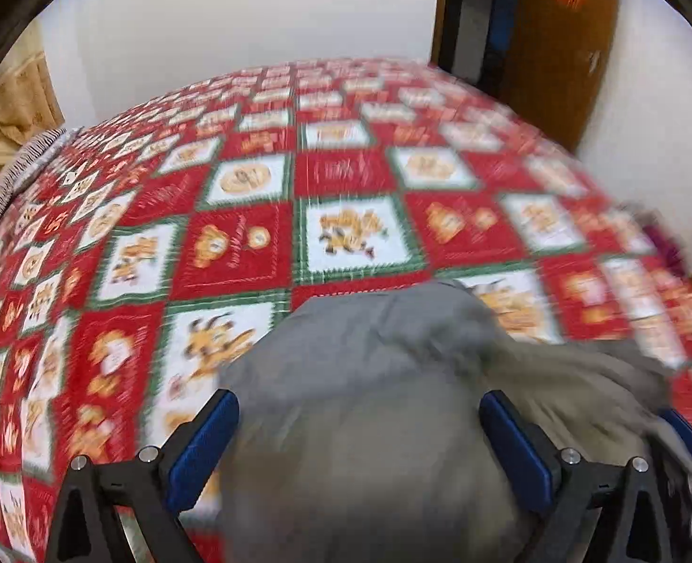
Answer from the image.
Prompt: Pick the farther one: the spot at <170, 327> or the spot at <448, 100>.
Options: the spot at <448, 100> | the spot at <170, 327>
Response: the spot at <448, 100>

Prompt: closer to camera: the spot at <587, 161> or the spot at <155, 145>?
Options: the spot at <587, 161> | the spot at <155, 145>
Response: the spot at <155, 145>

Prompt: For this image, determine the depth of the spot at <251, 374>.
Options: 6.7cm | 13.4cm | 26.5cm | 3.4cm
Response: 13.4cm

Prompt: Quick check: how far is the spot at <170, 327> from the spot at <587, 161>?
Options: 230.4cm | 347.0cm
Response: 230.4cm

Prompt: Which is nearer to us in this shot, the spot at <374, 293> or the spot at <409, 89>?
Options: the spot at <374, 293> | the spot at <409, 89>
Response: the spot at <374, 293>

Prompt: Say how far the spot at <155, 145> is from the spot at <374, 293>.
Options: 74.3cm | 47.7cm
Response: 47.7cm

